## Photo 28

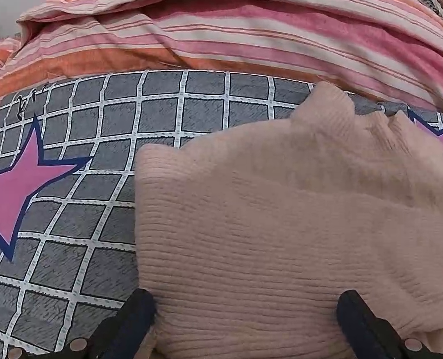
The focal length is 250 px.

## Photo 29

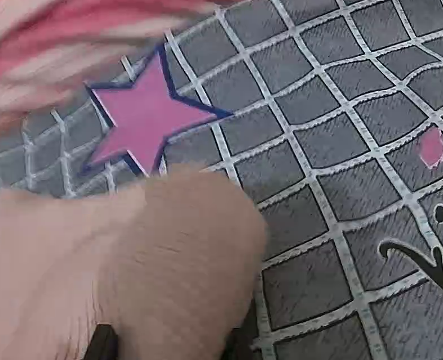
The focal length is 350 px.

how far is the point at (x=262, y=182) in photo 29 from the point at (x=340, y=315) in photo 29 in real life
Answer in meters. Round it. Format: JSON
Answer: {"answer_m": 0.09}
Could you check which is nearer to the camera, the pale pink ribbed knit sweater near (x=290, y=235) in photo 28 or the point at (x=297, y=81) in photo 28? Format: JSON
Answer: {"answer": "pale pink ribbed knit sweater near (x=290, y=235) in photo 28"}
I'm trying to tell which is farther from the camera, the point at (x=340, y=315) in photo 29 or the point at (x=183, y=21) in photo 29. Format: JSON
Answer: {"answer": "point at (x=183, y=21) in photo 29"}
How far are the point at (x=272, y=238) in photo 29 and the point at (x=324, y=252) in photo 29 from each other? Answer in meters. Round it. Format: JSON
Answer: {"answer_m": 0.03}
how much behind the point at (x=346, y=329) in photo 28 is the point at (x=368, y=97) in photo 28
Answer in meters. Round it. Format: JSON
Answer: {"answer_m": 0.16}
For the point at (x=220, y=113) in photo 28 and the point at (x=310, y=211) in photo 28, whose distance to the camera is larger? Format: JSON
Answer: {"answer": "point at (x=220, y=113) in photo 28"}
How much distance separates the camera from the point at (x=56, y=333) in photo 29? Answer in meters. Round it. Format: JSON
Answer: {"answer_m": 0.11}
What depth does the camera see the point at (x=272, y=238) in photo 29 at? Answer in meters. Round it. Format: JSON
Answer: {"answer_m": 0.17}
